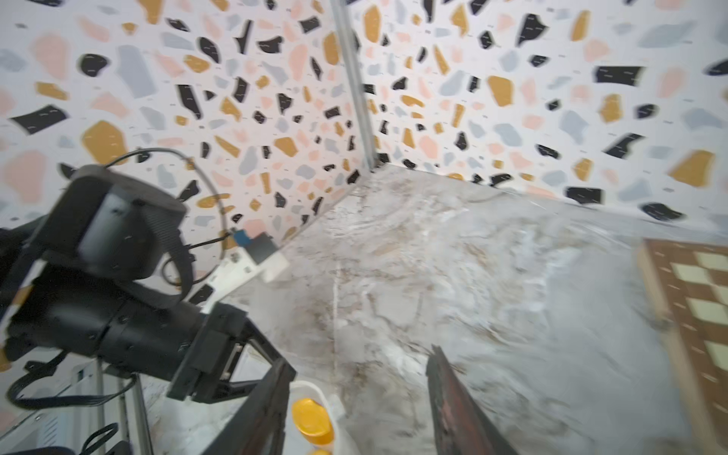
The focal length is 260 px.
Q1. Does the spot at (x=331, y=211) appear closer to the camera than the spot at (x=597, y=63) in this picture?
A1. No.

Q2. What's the z-distance of the spot at (x=570, y=410) from the camera (millimeters)?
A2. 267

Q3. Can you tell me which is farther away, the spot at (x=123, y=66) or the spot at (x=482, y=371)?
A3. spot at (x=123, y=66)

Q4. The spot at (x=591, y=342) is it farther from camera than the spot at (x=290, y=247)?
A4. No.

Q5. Estimate how far the spot at (x=290, y=247) lies from the spot at (x=570, y=410) in the physical scene. In millimeters, please.
A5. 517

Q6. Give me the direct distance from the spot at (x=123, y=66) to the spot at (x=331, y=211). In millimeters, please.
A6. 446

